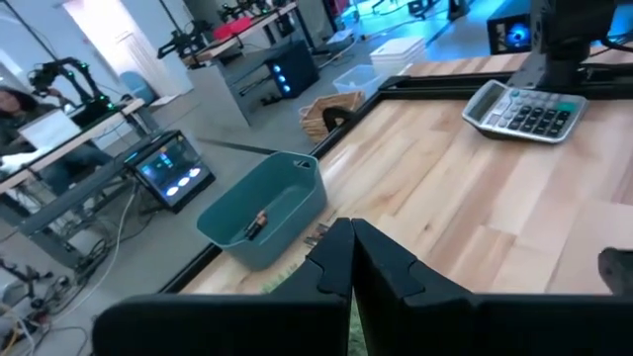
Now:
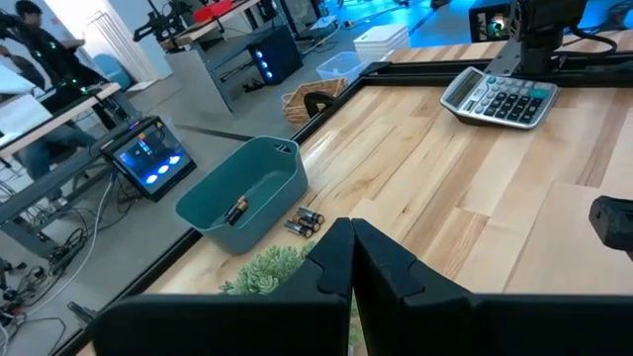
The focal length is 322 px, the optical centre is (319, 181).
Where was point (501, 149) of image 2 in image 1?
[528, 165]
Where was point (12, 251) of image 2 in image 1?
[40, 261]
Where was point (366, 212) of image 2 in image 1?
[387, 228]
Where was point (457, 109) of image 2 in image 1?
[479, 123]
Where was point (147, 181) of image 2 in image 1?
[168, 193]
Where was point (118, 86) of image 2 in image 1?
[142, 101]
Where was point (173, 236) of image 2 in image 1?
[193, 251]
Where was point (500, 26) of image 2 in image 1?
[520, 36]
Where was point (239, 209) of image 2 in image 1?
[259, 224]
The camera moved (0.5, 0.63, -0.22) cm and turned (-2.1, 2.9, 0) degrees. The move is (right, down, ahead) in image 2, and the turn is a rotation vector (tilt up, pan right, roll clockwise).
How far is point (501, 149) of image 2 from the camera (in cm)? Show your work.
Same point in image 1: (528, 165)
Lens distortion: small
Without the rotation = (528, 165) rotated by (2.1, -2.9, 0) degrees = (506, 154)
Parallax in x = 506 - 501 = 5 px, too small to triangulate
Estimated depth ≈ 45.3 cm
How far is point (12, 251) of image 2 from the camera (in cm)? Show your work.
Same point in image 1: (40, 261)
Lens distortion: small
Without the rotation = (40, 261) rotated by (2.1, -2.9, 0) degrees = (13, 252)
Parallax in x = 13 - 12 = 1 px, too small to triangulate
Estimated depth ≈ 285.4 cm
